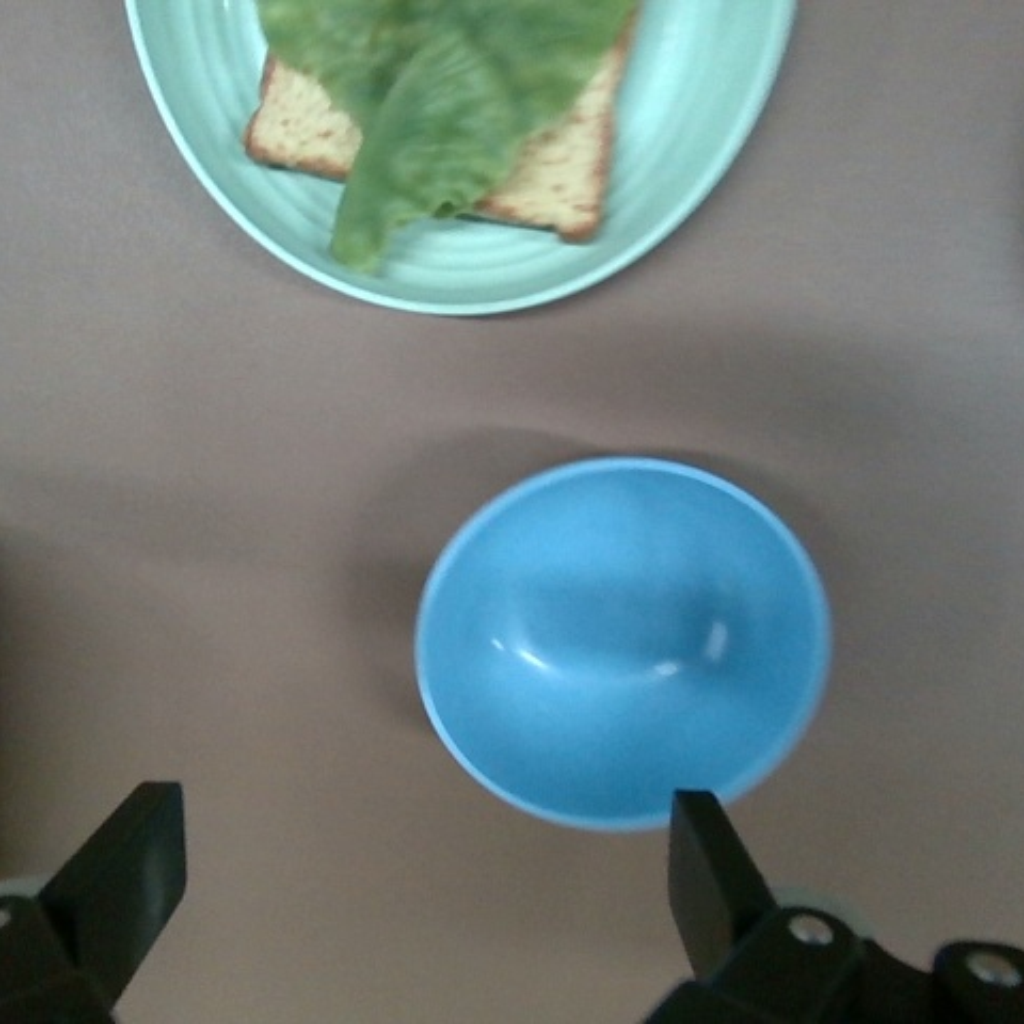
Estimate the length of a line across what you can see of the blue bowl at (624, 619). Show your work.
Real size: about 13.6 cm
Edge pixels: (417, 643), (828, 643)
Size in the image = 828 - 417 = 411 px
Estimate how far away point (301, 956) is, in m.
0.386
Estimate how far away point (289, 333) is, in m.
0.302
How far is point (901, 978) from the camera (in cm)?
10.2
